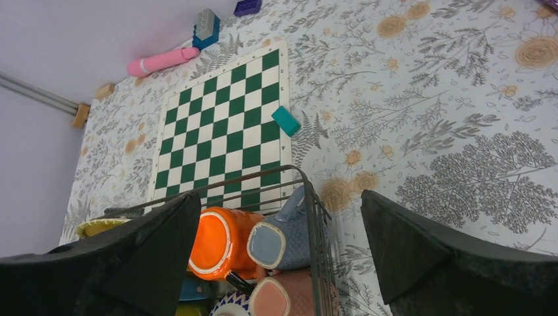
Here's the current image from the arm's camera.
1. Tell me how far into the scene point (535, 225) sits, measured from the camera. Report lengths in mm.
Around 269 mm.
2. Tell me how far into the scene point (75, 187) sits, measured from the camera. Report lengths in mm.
Around 759 mm.
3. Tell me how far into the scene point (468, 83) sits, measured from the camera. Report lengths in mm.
Around 340 mm.
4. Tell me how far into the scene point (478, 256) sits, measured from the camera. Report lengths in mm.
Around 62 mm.
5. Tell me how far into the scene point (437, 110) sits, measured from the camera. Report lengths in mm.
Around 348 mm.
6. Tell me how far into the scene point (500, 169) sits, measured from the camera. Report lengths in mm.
Around 297 mm.
